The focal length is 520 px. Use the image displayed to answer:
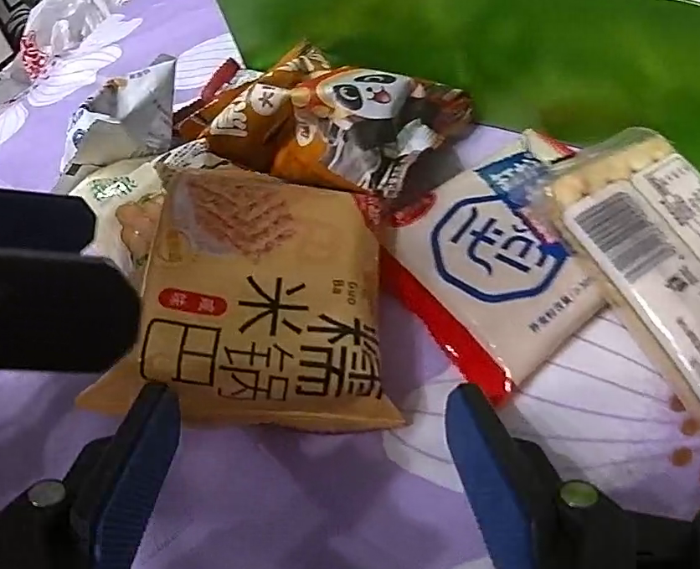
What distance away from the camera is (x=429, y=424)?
0.433 ft

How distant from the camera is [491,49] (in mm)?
177

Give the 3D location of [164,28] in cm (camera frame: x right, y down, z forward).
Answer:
(-15.4, -21.5, 37.4)

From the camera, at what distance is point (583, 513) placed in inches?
2.81

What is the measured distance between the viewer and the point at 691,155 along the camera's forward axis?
0.511 feet

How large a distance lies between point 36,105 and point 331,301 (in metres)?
0.37

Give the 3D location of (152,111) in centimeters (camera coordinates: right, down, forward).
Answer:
(-9.6, -8.4, 22.9)

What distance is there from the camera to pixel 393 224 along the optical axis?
0.533 feet

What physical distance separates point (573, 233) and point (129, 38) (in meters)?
0.41

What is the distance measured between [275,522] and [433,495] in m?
0.04

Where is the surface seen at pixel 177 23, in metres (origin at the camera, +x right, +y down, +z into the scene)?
(-0.143, -0.220, 0.376)

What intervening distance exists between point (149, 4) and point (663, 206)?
495 mm

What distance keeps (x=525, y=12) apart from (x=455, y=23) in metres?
0.03

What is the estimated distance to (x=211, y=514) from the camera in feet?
0.41

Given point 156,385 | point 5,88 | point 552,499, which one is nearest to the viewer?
point 552,499

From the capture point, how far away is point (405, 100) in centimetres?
17.5

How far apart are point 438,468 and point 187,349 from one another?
0.07 m

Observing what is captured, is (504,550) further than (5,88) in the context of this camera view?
No

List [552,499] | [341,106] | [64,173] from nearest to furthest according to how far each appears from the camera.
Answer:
1. [552,499]
2. [341,106]
3. [64,173]

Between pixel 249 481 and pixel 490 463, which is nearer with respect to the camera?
pixel 490 463

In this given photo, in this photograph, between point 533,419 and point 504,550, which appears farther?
point 533,419

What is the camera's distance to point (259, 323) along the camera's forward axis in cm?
12.3

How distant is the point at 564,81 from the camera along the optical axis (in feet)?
0.55
